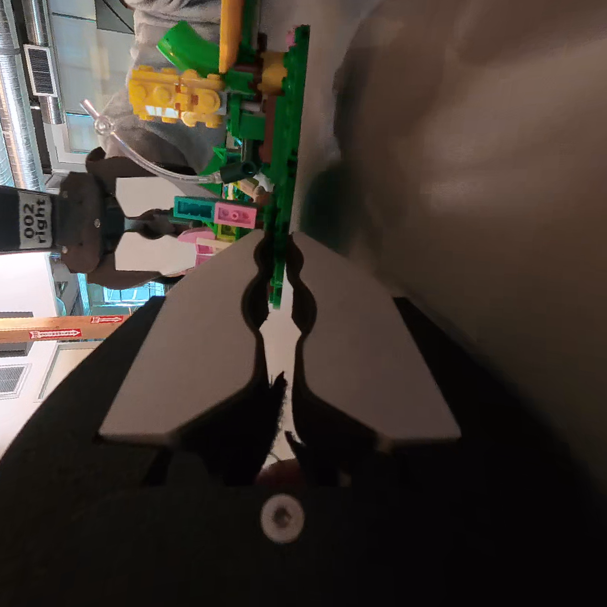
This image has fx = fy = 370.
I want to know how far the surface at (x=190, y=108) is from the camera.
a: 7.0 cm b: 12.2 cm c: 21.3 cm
b
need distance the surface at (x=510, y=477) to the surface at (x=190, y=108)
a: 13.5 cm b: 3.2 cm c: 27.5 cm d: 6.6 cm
a
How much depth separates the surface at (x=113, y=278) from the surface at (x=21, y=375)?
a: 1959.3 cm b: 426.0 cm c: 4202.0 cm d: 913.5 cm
b
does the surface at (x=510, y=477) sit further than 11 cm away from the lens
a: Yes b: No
b
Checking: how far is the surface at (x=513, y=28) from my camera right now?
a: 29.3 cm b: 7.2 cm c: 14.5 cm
b
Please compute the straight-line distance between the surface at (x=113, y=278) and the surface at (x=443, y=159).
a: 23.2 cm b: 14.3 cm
a
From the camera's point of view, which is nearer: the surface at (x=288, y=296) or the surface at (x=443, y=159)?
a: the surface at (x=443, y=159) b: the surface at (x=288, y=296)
a
